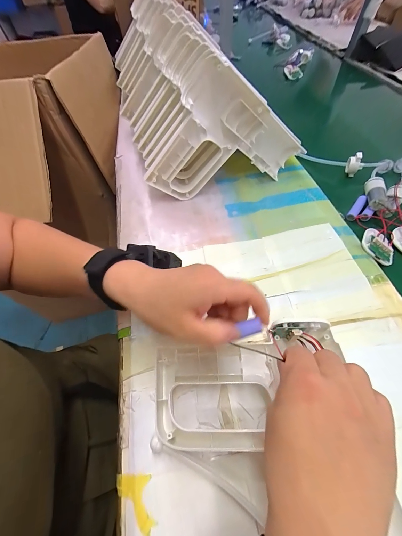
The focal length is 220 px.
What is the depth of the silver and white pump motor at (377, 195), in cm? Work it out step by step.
Edges: (371, 177), (381, 209)
Real span ≈ 5.4 cm
Span in the image = √((381 - 371)² + (209 - 177)²) = 34 px
Distance from the camera = focal length · real span / span in the image = 220 · 5.4 / 34 = 34.9 cm
